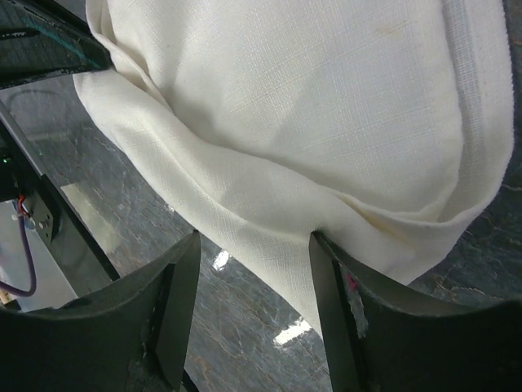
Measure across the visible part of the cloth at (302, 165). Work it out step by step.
Real size ~ 17.7 cm
Opposite edges: (134, 165), (506, 165)
Size in pixels = 506 - 134 = 372 px
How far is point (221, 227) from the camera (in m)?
0.171
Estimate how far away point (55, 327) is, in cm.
4.4
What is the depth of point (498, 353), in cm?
3.9
